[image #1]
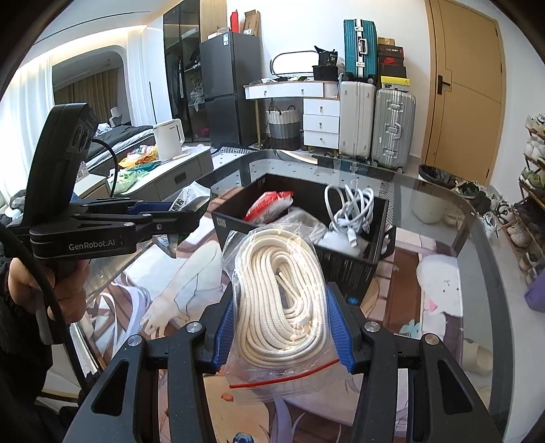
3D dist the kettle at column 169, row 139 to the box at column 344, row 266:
1152 millimeters
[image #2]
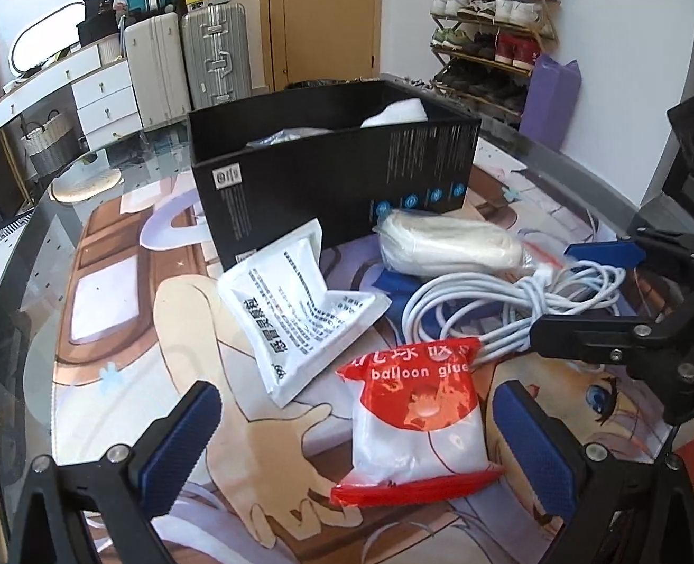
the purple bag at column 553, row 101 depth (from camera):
993 millimeters
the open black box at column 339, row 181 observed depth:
168 millimeters
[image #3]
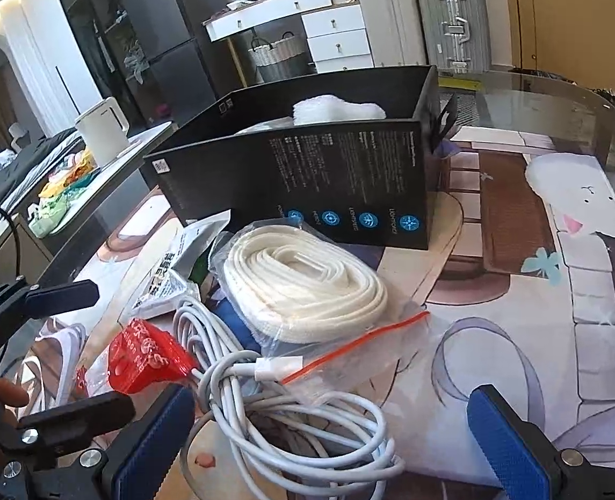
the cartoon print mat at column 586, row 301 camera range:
117 millimeters
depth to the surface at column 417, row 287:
152 millimeters
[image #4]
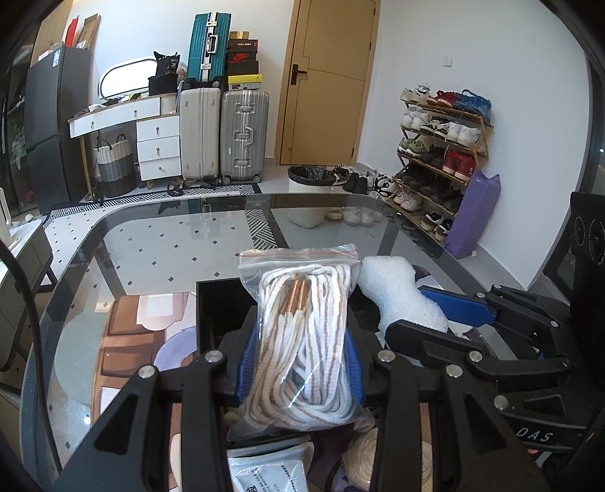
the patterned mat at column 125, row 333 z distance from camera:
175 millimeters
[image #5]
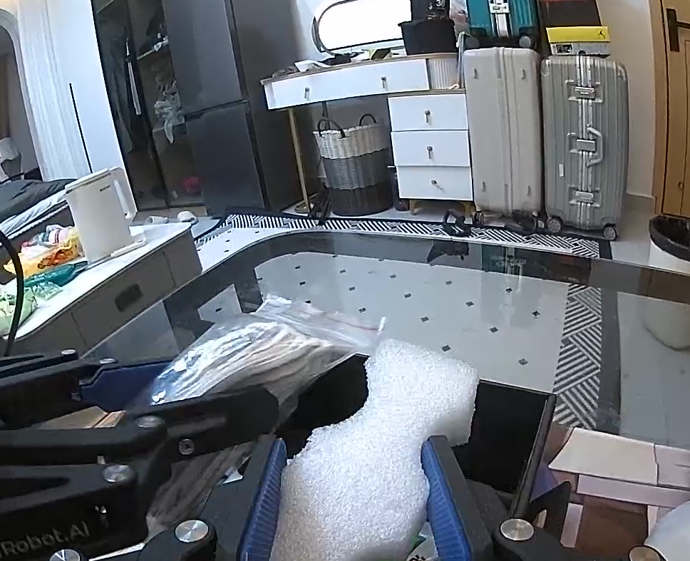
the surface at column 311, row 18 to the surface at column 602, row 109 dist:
1625 millimeters
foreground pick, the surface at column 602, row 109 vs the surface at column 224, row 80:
The surface at column 602, row 109
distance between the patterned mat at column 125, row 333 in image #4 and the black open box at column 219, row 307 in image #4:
123 millimeters
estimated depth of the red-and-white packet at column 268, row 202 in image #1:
243 millimeters
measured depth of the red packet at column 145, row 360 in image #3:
131 millimeters
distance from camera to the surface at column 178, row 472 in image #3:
112 millimeters
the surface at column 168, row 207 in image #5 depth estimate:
2858 millimeters
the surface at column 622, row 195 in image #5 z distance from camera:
1444 millimeters
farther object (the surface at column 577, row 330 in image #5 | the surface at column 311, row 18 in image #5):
The surface at column 311, row 18 in image #5
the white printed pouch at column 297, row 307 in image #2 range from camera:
154 millimeters
